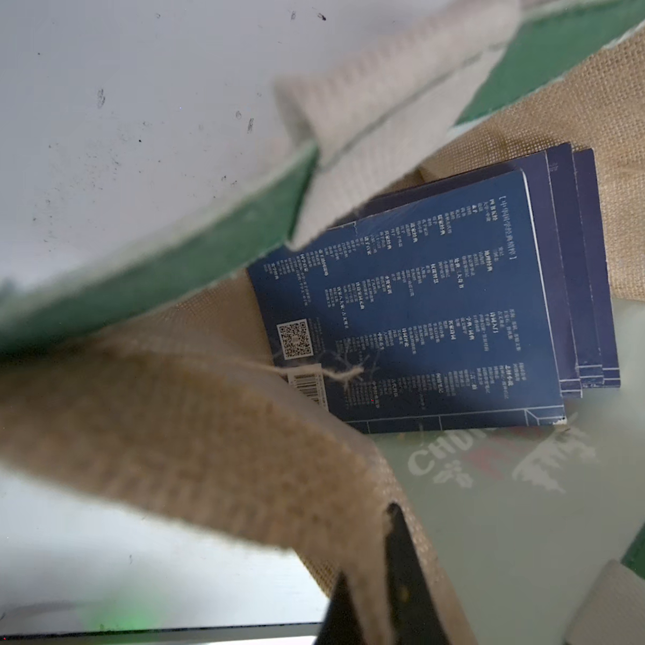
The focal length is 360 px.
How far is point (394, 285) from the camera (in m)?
0.217
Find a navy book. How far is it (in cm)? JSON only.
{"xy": [411, 296], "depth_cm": 21.4}
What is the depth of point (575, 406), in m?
0.207
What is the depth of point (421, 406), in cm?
22.1
